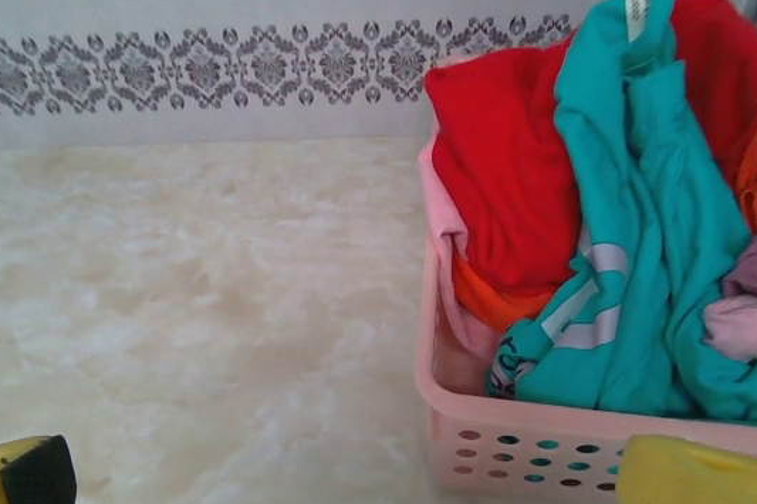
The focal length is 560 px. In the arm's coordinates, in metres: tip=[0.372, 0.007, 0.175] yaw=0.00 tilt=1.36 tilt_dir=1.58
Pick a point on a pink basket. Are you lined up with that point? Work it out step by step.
Pink basket: at (527, 453)
Where the gripper would land if lowered straight down: below the picture
Offset right in the picture ≈ 0.065 m
Offset up in the picture ≈ 0.073 m
Picture right, in the arm's axes = (cos(yaw), sin(yaw)) = (cos(0.00), sin(0.00)) = (1.000, 0.000)
Picture up, in the arm's axes = (-sin(yaw), cos(yaw)) = (0.000, 1.000)
Move = offset right * picture right + offset up * picture up = 0.065 * (1.000, 0.000) + 0.073 * (0.000, 1.000) = (0.065, 0.073) m
New position = tip + move = (0.372, 0.007) + (0.065, 0.073) = (0.437, 0.080) m
Distance to move = sqrt(0.065^2 + 0.073^2) = 0.098 m
Lined up (within 0.02 m)? 0.098 >= 0.02, so no
